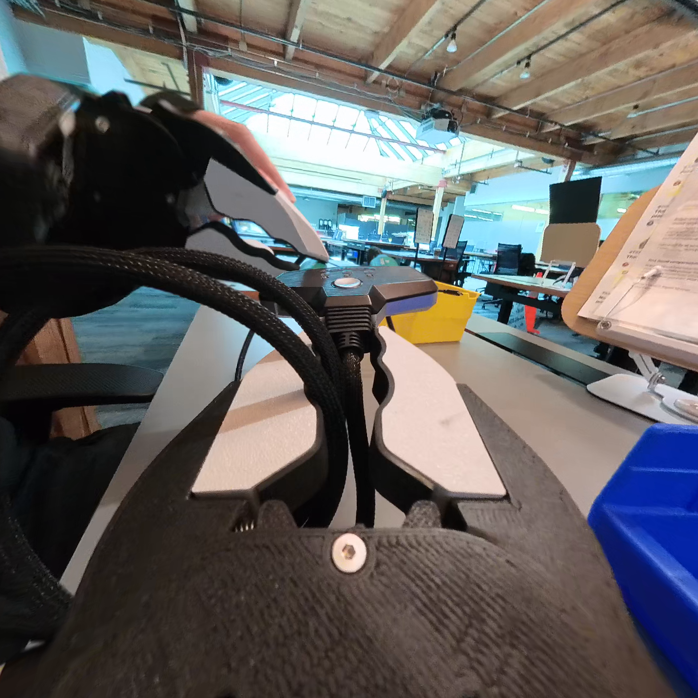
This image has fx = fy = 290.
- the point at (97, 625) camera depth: 45 mm.
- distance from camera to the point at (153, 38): 3714 mm.
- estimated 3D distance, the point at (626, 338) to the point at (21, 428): 746 mm.
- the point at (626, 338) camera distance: 358 mm.
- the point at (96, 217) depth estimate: 180 mm.
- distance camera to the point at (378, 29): 3797 mm.
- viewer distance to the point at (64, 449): 311 mm.
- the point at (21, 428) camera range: 356 mm.
